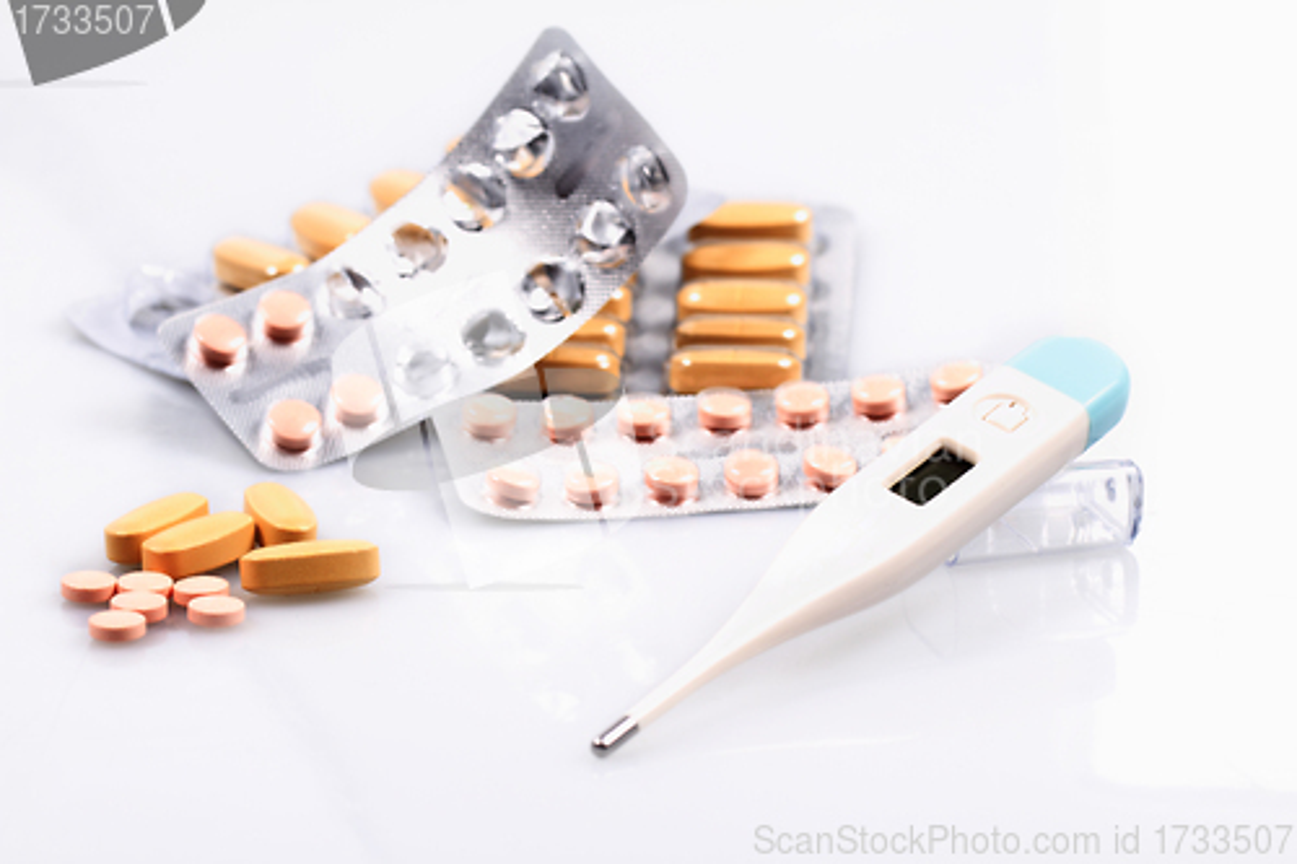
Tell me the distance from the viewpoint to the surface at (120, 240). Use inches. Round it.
20 in
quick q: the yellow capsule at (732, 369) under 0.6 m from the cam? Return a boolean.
True
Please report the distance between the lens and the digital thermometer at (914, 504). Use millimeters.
382 mm
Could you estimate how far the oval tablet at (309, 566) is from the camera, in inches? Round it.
15 in
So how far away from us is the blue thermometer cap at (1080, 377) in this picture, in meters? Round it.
0.40 m
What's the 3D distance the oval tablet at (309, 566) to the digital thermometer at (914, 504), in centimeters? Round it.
9 cm
